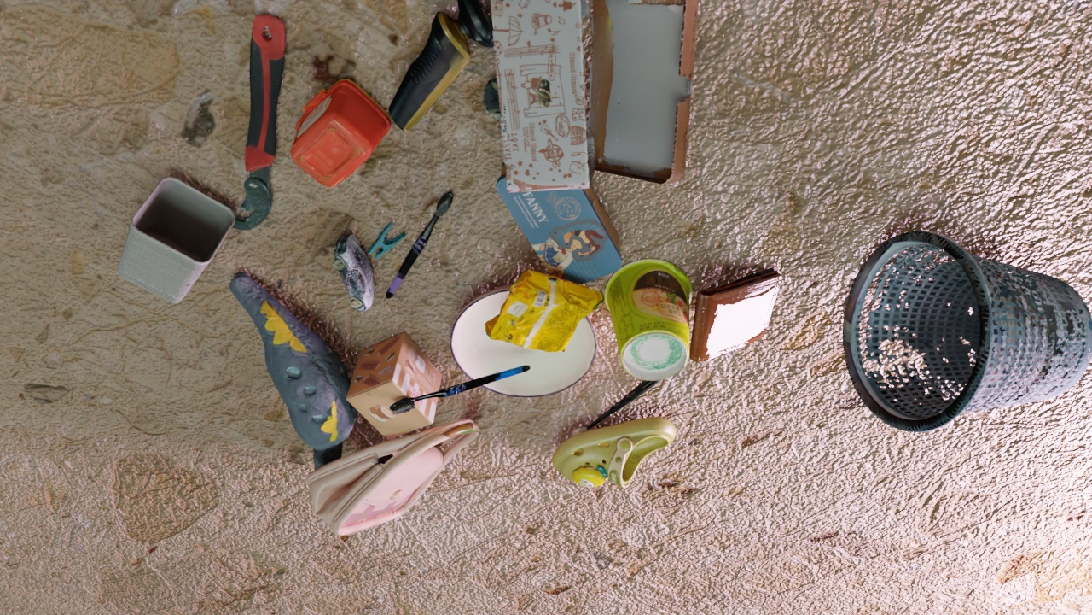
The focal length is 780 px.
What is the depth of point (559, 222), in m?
0.861
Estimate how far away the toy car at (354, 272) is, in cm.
96.5
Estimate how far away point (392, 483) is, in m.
1.065
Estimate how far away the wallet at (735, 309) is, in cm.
96.3
